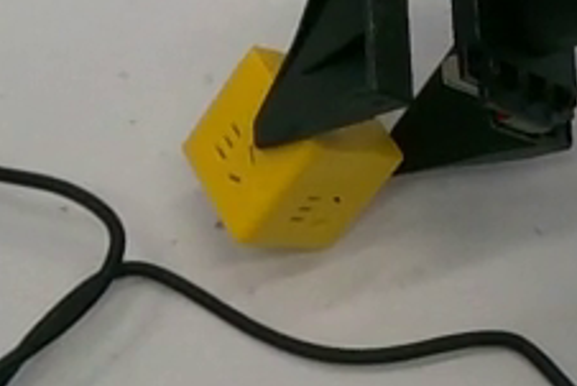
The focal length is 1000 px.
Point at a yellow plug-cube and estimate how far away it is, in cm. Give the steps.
Pixel: (297, 195)
Opposite edges: (207, 111), (357, 213)
Span in the image = sqrt((357 - 207)^2 + (213 - 111)^2) = 181 px
Real span ≈ 7.7 cm
Depth = focal length * real span / span in the image = 1000 * 7.7 / 181 = 42.5 cm
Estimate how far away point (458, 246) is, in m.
0.454
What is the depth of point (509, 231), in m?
0.456
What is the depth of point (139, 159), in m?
0.480
